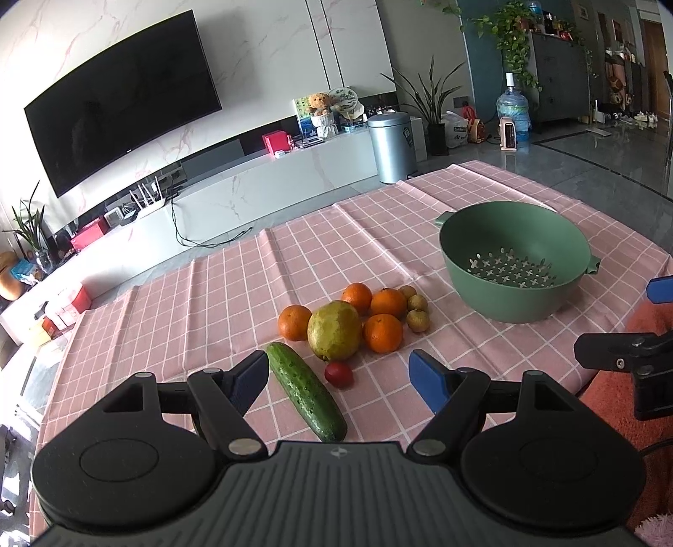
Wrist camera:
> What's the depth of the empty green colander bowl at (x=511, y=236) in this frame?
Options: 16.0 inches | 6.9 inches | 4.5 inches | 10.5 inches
16.0 inches
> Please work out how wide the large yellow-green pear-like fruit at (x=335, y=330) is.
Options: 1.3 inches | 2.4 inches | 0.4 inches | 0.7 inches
2.4 inches
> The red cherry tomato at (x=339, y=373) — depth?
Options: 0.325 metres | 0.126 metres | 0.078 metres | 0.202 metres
0.325 metres
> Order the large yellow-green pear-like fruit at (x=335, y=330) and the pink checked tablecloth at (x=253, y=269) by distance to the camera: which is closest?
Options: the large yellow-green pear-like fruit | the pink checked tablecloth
the large yellow-green pear-like fruit
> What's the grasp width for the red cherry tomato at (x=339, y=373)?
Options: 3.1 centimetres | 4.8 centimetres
3.1 centimetres
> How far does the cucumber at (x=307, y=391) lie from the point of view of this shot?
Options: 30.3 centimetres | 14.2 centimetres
30.3 centimetres
